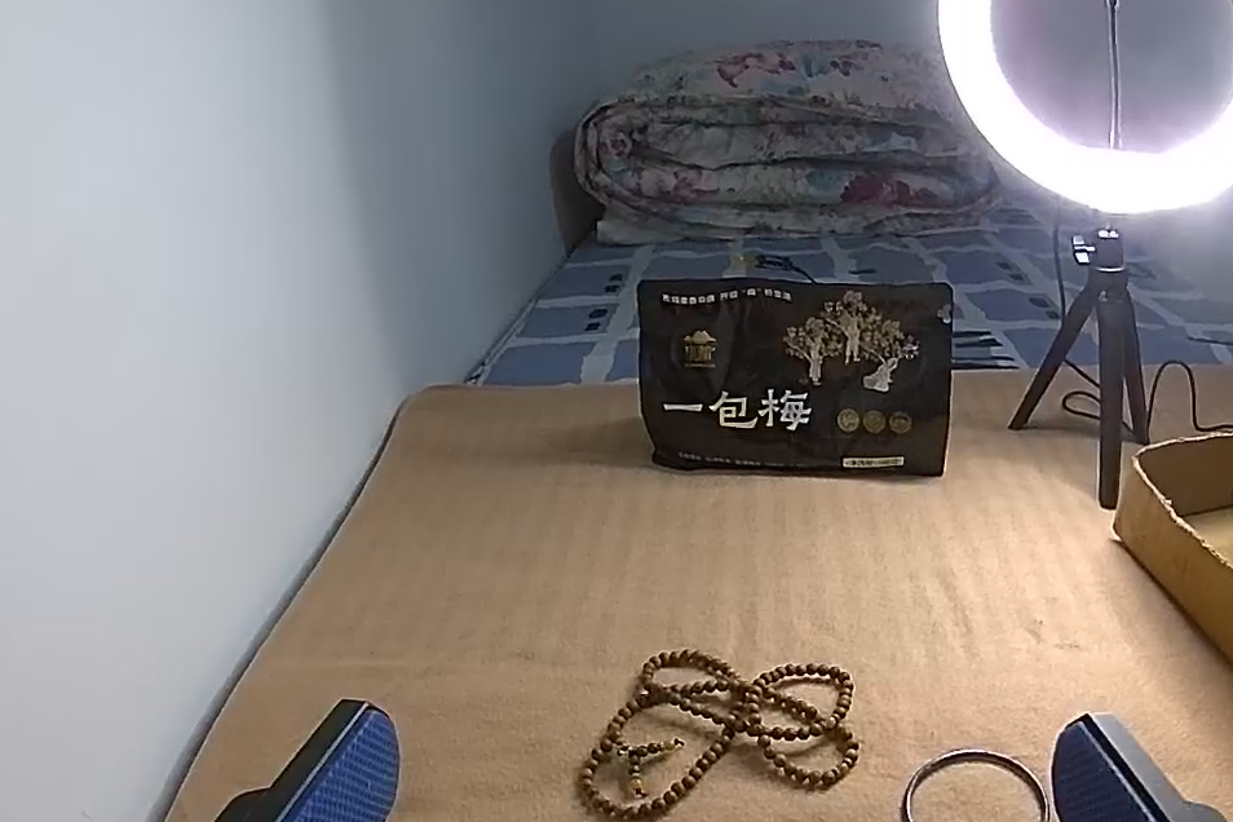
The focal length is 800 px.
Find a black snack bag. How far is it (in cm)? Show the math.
Pixel: (761, 374)
Edges: (640, 370), (949, 379)
Apparent size = √((949 − 640)² + (379 − 370)²) = 309 px
True size ≈ 23.0 cm
Distance from the camera = focal length × true size / apparent size = 800 × 23.0 / 309 = 59.5 cm
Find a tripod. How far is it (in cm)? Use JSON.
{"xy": [1105, 281], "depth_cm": 52.6}
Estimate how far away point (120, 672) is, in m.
0.336
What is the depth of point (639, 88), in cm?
113.9
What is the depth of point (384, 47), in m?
0.624
